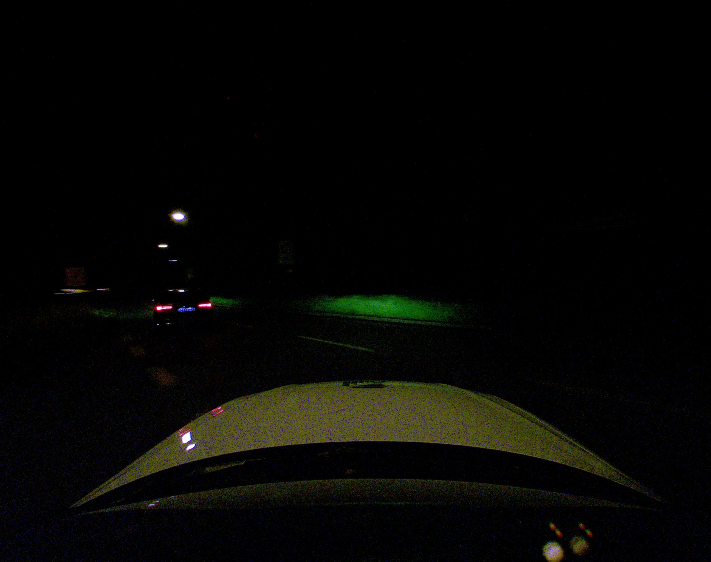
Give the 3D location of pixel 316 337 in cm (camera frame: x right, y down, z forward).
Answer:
(-128, 166, 771)

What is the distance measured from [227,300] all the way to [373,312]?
18008 millimetres

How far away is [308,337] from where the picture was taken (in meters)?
7.77

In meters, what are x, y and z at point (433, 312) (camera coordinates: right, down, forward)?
(2.53, 1.14, 9.19)

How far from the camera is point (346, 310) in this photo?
1226 centimetres

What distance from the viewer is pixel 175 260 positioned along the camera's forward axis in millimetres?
59922

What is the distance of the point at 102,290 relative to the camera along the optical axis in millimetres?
74022

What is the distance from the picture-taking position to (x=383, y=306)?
10643mm

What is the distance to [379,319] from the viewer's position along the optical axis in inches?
416

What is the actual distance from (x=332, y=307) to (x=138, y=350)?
7471 millimetres

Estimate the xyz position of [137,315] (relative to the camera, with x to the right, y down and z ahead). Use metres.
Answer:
(-14.77, 2.34, 17.60)

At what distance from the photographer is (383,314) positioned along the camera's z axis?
10.7 meters

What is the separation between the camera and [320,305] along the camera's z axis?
13858 millimetres

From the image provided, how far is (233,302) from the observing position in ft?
72.1
